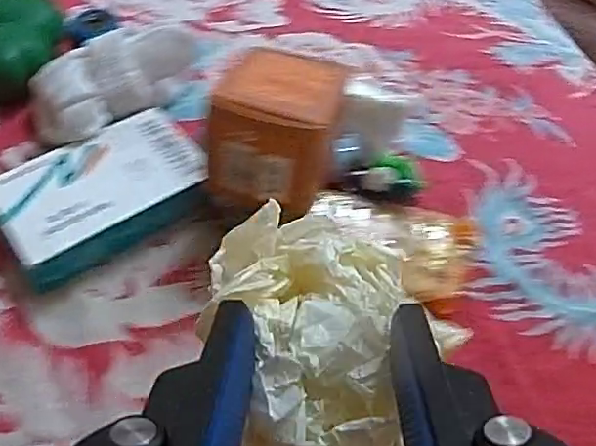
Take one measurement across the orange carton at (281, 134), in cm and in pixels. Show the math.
Physical span: about 4.6 cm
Edge pixels: (207, 119), (330, 144)
Apparent span = sqrt((330 - 207)^2 + (144 - 119)^2) = 126 px
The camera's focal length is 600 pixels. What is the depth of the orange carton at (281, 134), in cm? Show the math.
Distance from the camera = focal length * physical span / apparent span = 600 * 4.6 / 126 = 21.9 cm
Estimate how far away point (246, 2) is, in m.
0.379
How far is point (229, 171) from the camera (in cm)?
22.4
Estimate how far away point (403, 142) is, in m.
0.314
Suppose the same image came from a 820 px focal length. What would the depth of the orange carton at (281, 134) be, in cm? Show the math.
Distance from the camera = focal length * physical span / apparent span = 820 * 4.6 / 126 = 29.9 cm
